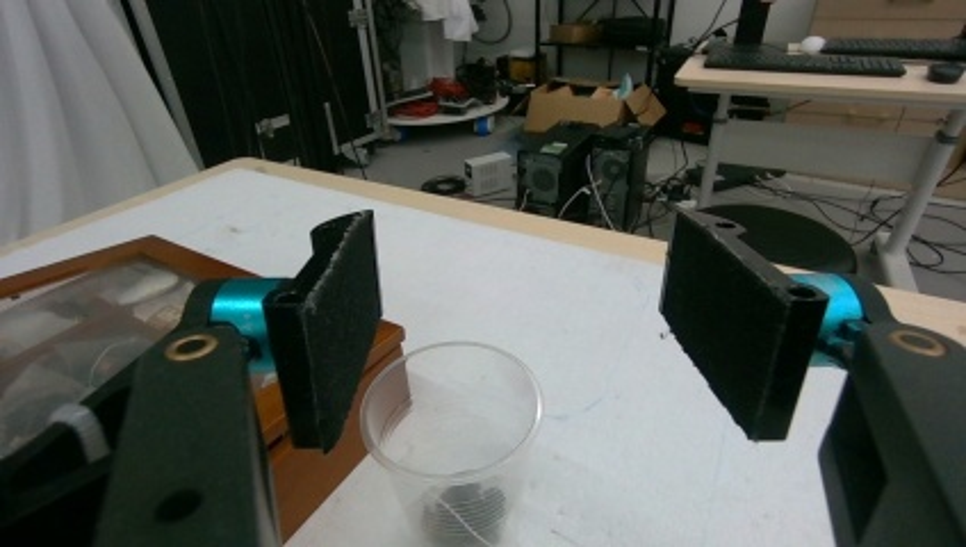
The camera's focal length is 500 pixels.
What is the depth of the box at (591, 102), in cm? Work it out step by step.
Real size ≈ 66.9 cm
Edge pixels: (530, 106), (657, 98)
Apparent size = √((657 - 530)² + (106 - 98)²) = 127 px
Distance = focal length × real size / apparent size = 500 × 66.9 / 127 = 263.4 cm
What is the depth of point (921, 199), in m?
1.43
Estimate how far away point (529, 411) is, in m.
0.20
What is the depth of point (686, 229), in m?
0.10
